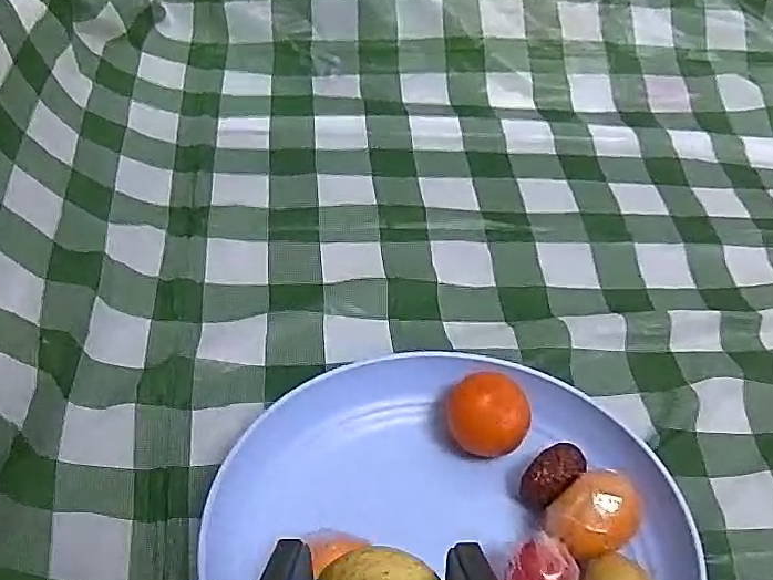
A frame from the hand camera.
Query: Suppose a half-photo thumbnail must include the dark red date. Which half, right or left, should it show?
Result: Right
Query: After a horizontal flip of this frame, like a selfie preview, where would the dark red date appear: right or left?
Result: Left
